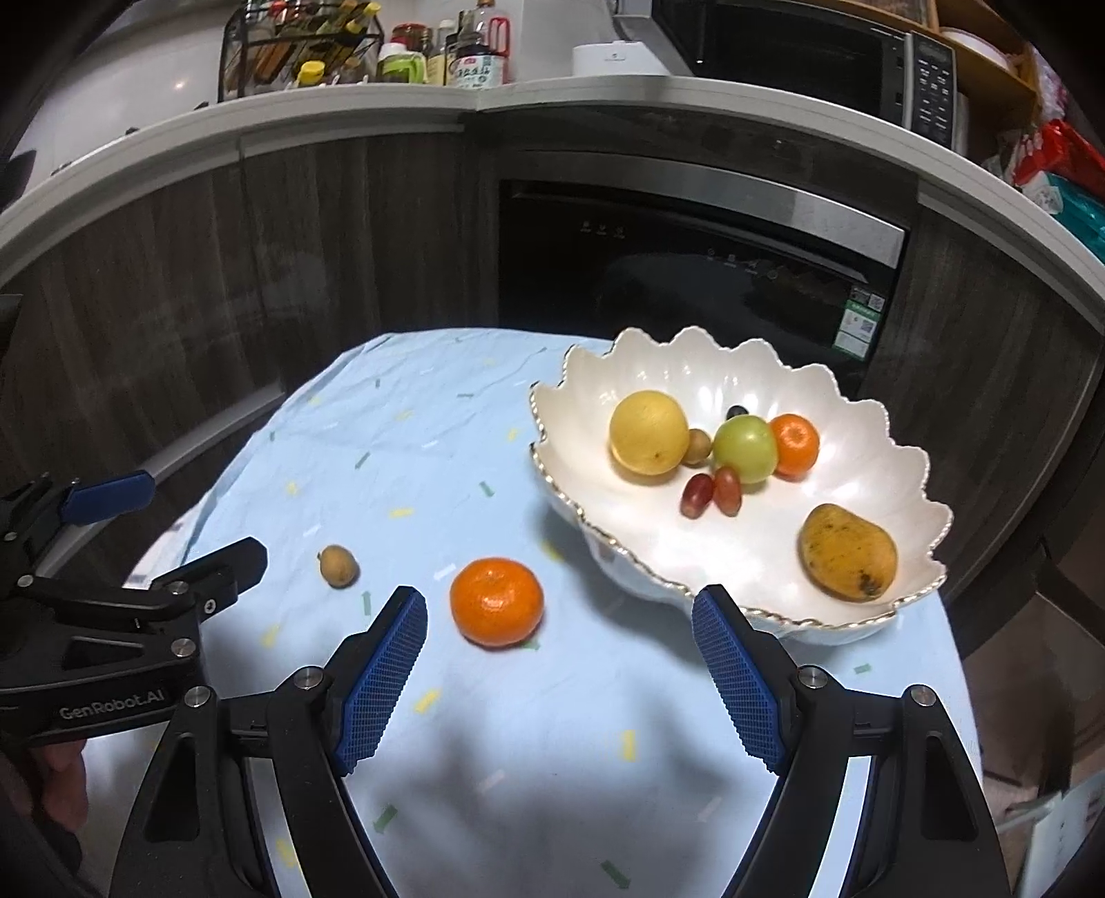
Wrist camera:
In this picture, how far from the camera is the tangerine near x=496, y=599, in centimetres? around 18.9cm
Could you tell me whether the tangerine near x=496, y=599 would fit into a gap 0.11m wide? yes
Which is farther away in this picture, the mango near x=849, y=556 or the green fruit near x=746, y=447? the green fruit
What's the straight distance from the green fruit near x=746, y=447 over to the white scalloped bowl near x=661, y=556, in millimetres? around 96mm
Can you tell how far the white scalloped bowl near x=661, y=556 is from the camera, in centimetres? around 23.8cm
